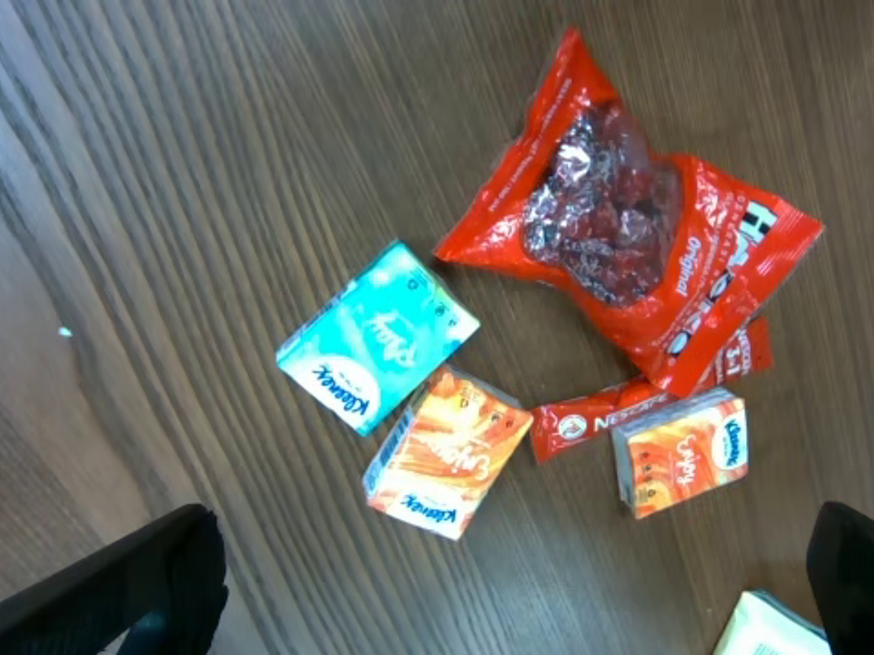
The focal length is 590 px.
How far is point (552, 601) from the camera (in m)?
0.352
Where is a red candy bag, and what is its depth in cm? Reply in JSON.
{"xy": [601, 219], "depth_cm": 26.3}
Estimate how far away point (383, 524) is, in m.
0.306
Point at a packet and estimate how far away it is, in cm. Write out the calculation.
Pixel: (461, 428)
Endpoints: (403, 519), (486, 387)
Apparent size = √((486 − 403)² + (519 − 387)²) = 156 px
Actual size ≈ 7.4 cm
Distance from the camera = focal length × actual size / apparent size = 590 × 7.4 / 156 = 28.0 cm
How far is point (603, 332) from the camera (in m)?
0.289
